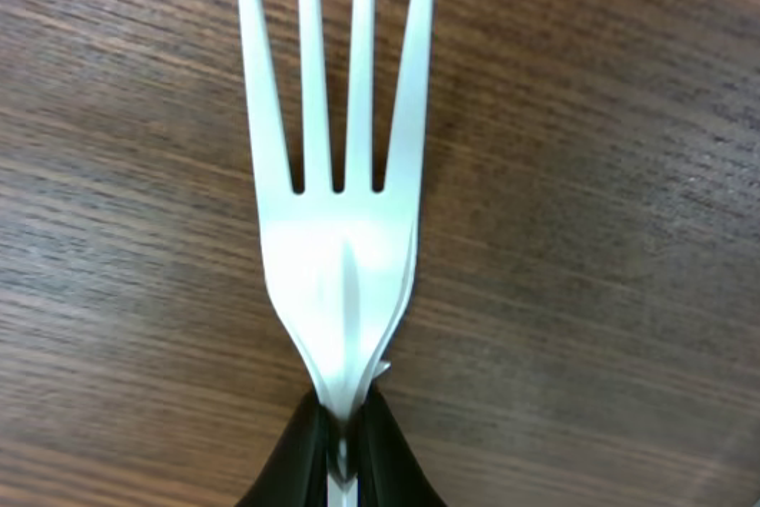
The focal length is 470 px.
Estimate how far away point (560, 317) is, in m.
0.091
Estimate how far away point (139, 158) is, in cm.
7.9
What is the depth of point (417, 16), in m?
0.070
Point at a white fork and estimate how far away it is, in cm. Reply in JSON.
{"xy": [338, 237], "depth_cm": 8.2}
